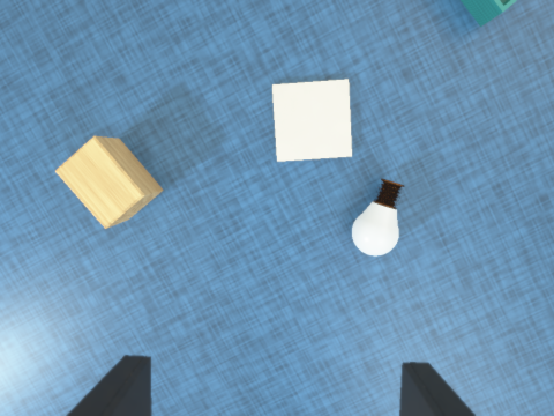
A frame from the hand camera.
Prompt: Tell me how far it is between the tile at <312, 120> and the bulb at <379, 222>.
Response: approx 8.2 centimetres

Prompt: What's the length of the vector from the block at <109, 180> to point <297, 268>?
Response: Around 14.2 centimetres, point to point.

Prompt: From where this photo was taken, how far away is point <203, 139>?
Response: Roughly 29.4 centimetres from the viewpoint.

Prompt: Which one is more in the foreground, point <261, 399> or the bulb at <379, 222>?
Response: The bulb at <379, 222>, I think.

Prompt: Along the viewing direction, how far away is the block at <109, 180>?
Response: 25.8 centimetres.

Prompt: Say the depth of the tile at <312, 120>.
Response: Roughly 28.5 centimetres from the viewpoint.

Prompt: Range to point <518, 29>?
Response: The depth is 28.0 centimetres.

